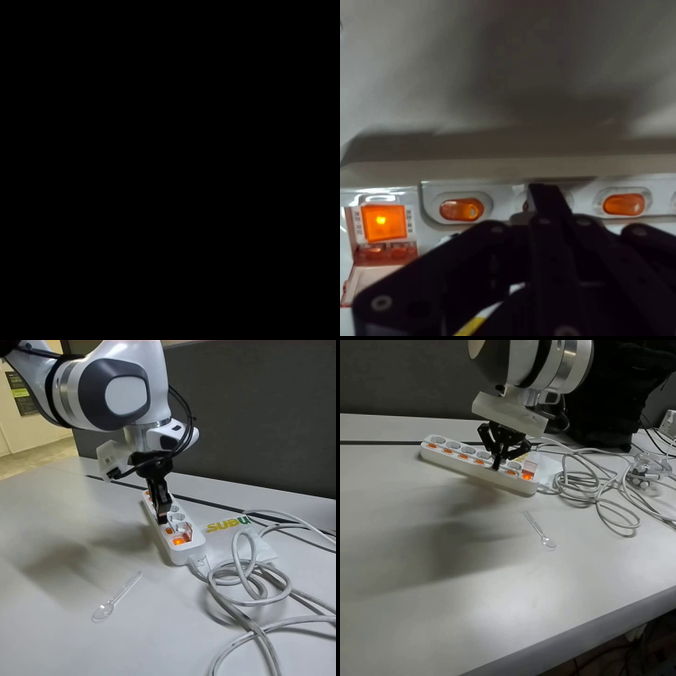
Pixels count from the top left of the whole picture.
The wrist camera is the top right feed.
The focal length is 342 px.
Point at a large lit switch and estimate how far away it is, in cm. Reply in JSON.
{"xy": [383, 223], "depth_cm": 16.6}
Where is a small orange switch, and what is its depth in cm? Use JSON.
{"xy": [462, 210], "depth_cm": 16.6}
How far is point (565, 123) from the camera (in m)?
0.196
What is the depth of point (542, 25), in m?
0.175
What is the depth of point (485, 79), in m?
0.183
